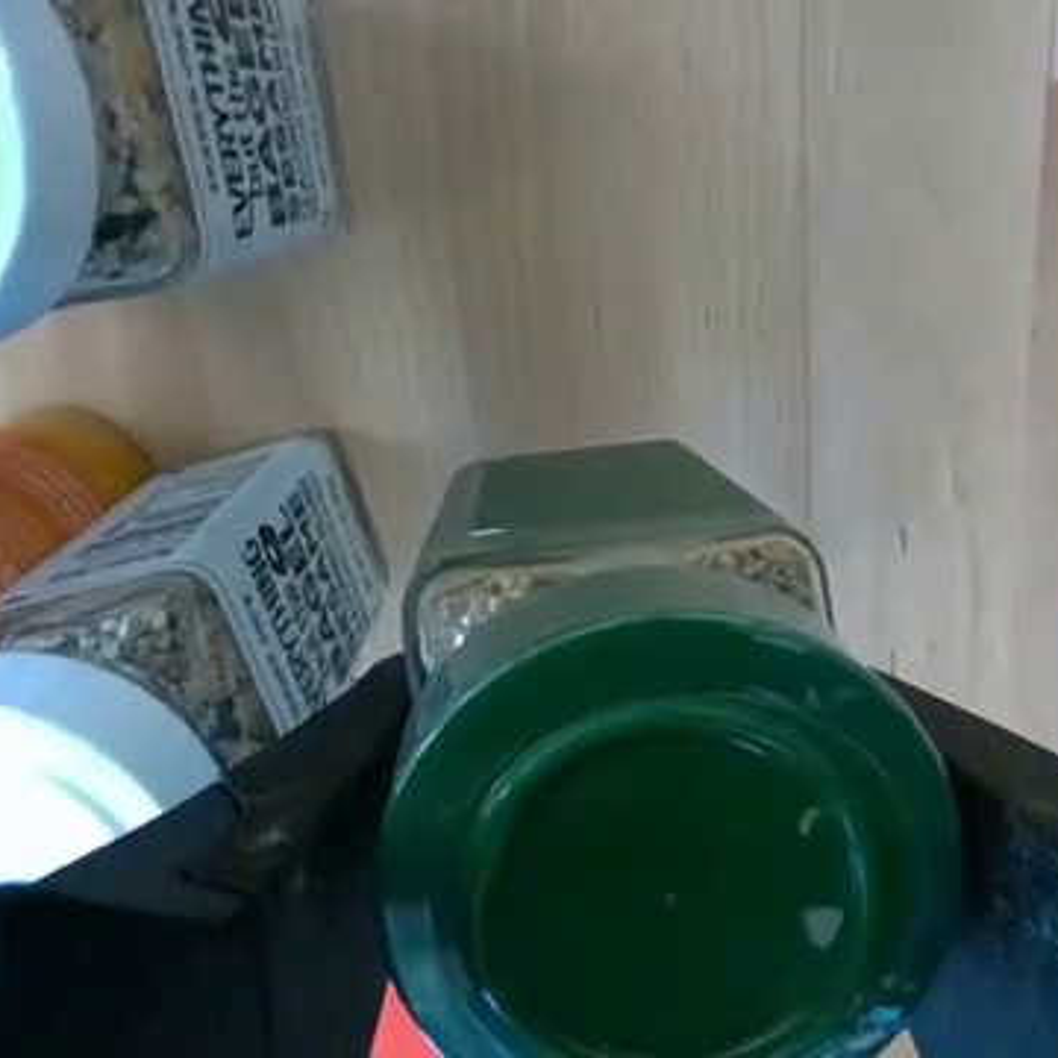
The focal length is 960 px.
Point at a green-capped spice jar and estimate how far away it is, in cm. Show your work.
Pixel: (671, 862)
Endpoints: (404, 747), (936, 753)
Span in pixels = sqrt((936 - 404)^2 + (753 - 747)^2) = 532 px
Actual span: about 4.1 cm
Distance = focal length * actual span / span in pixels = 960 * 4.1 / 532 = 7.4 cm
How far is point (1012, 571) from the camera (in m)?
0.25
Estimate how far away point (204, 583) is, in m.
0.14
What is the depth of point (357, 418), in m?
0.20
